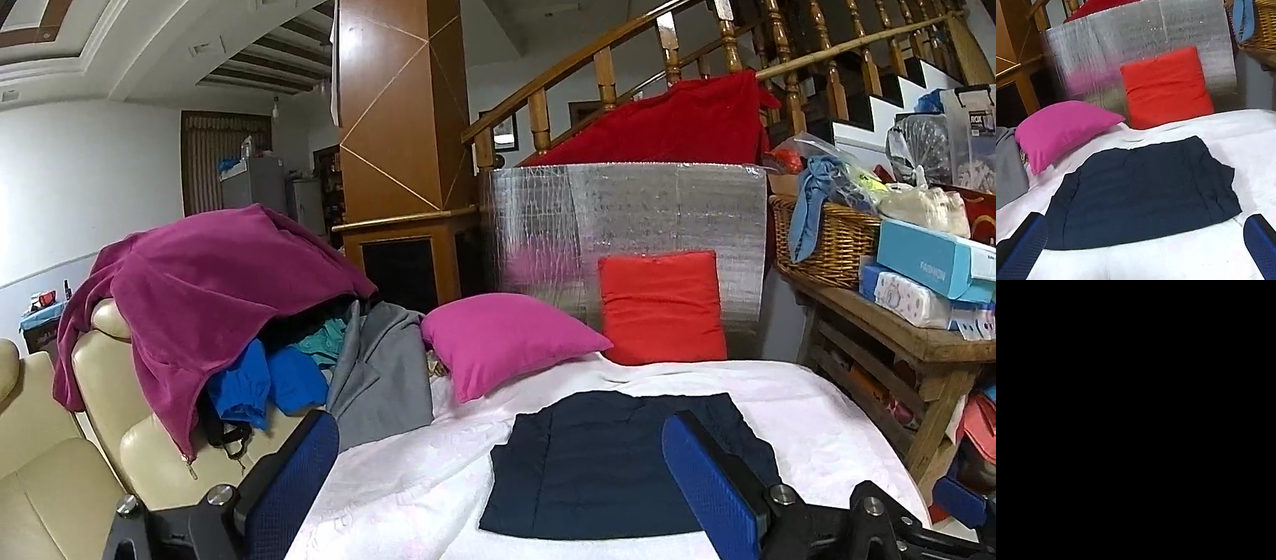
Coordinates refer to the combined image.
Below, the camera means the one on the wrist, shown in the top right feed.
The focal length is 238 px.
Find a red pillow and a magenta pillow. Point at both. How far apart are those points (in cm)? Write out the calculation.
Red pillow: at (1166, 87), depth ≈ 110.4 cm
Magenta pillow: at (1062, 129), depth ≈ 81.7 cm
Difference in the image plane ≈ 45.6 cm
Depth difference = 110.4 - 81.7 = 28.7 cm
Straight-line distance = √(difference in the image plane² + depth difference²) = √(45.6² + 28.7²) = 53.9 cm
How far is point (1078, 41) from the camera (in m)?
1.140
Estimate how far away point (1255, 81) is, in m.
1.204
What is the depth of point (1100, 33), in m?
1.117
